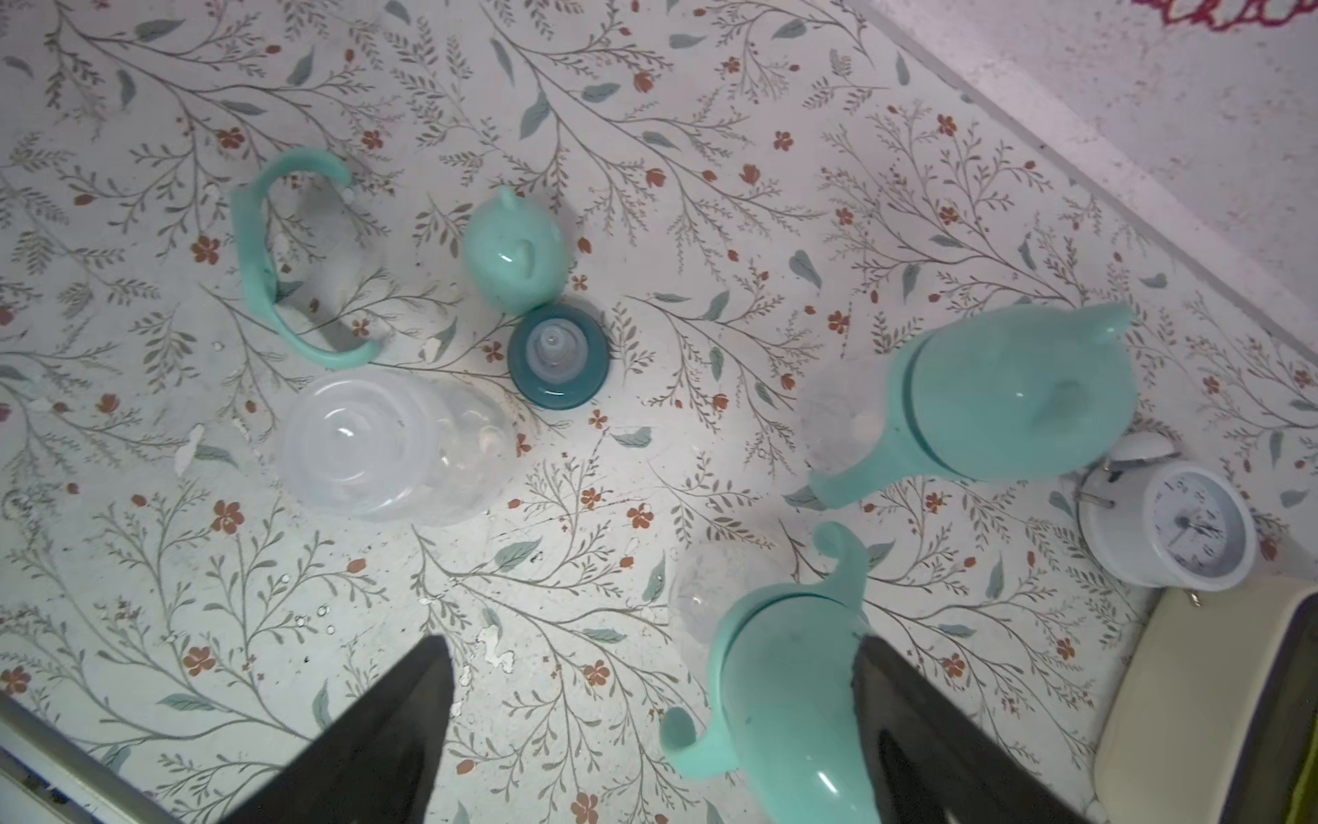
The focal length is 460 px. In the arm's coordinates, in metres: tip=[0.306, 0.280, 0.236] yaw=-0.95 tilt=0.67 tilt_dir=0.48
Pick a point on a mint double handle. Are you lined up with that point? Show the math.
Mint double handle: pixel (253, 248)
Going straight down, the gripper lands at: (621, 553)
Error right in the picture ~ -0.207 m
Error up in the picture ~ 0.156 m
Picture right, in the arm's axes = (cos(yaw), sin(yaw)) = (cos(-0.95), sin(-0.95)) = (0.582, -0.813)
Picture up, in the arm's axes = (-sin(yaw), cos(yaw)) = (0.813, 0.582)
Move = error right * picture right + error up * picture up = -0.207 * (0.582, -0.813) + 0.156 * (0.813, 0.582) = (0.006, 0.259) m
Target = tip + move = (0.306, 0.280) + (0.006, 0.259) = (0.312, 0.539) m
Distance to move = sqrt(0.006**2 + 0.259**2) = 0.259 m
Lined up (within 0.02 m)? 0.259 >= 0.02, so no
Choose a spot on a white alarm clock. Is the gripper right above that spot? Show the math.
White alarm clock: pixel (1184, 527)
Going straight down, the gripper lands at: (621, 553)
Error right in the picture ~ 0.392 m
Error up in the picture ~ 0.017 m
Picture right, in the arm's axes = (cos(yaw), sin(yaw)) = (cos(-0.95), sin(-0.95)) = (0.582, -0.813)
Picture up, in the arm's axes = (-sin(yaw), cos(yaw)) = (0.813, 0.582)
Move = error right * picture right + error up * picture up = 0.392 * (0.582, -0.813) + 0.017 * (0.813, 0.582) = (0.242, -0.309) m
Target = tip + move = (0.306, 0.280) + (0.242, -0.309) = (0.548, -0.029) m
Distance to move = sqrt(0.242**2 + (-0.309)**2) = 0.392 m
Lined up (within 0.02 m)? 0.392 >= 0.02, so no
